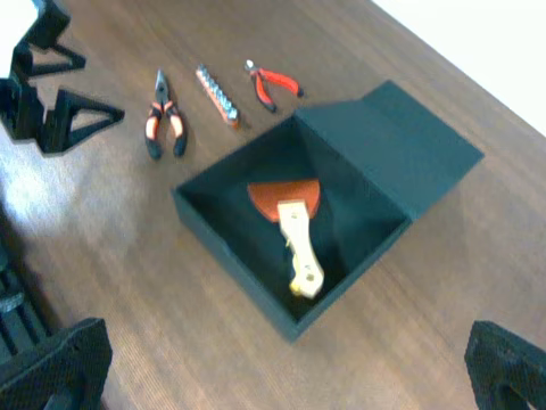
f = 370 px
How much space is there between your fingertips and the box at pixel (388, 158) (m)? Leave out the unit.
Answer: 0.424
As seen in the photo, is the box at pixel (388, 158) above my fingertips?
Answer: yes
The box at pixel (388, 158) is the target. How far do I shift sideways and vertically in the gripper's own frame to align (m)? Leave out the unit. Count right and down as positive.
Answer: (0.130, 0.077)
